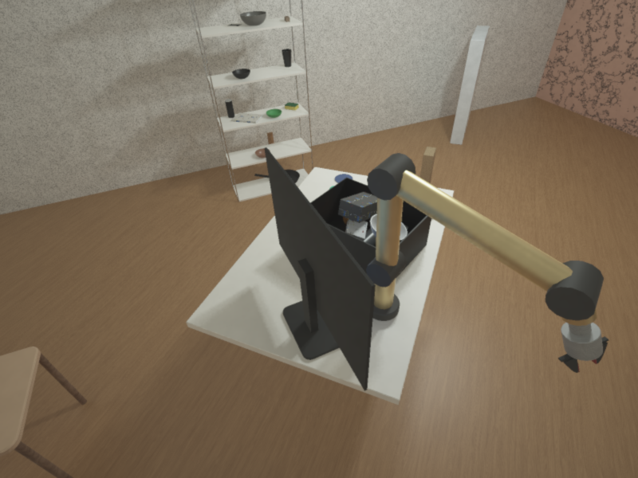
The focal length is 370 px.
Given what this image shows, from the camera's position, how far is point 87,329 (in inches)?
85.17

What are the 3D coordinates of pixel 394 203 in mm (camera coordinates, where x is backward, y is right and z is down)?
(-921, 190, -89)

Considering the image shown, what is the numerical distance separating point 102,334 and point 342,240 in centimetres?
166.9

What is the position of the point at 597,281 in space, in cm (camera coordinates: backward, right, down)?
(-72.8, 55.4, 8.5)

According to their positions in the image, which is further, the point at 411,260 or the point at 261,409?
the point at 261,409

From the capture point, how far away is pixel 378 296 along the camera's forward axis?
3.793 ft

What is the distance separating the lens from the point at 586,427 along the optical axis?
1625mm

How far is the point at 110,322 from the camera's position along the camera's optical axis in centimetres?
219.6

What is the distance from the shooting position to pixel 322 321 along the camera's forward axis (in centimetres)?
119.0

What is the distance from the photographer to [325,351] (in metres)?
1.105

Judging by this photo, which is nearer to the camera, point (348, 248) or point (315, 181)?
point (348, 248)

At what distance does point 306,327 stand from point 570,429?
135.7 centimetres

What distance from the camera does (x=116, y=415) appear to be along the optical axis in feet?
5.792

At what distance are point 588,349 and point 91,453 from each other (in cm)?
195.0

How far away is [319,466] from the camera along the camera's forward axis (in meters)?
1.558

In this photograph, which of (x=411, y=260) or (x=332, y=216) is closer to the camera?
(x=411, y=260)

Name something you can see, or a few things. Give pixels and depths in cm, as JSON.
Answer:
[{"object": "box", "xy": [356, 229], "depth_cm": 137.6}, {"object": "monitor", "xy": [322, 280], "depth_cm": 94.2}]

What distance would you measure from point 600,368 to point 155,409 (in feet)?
7.259
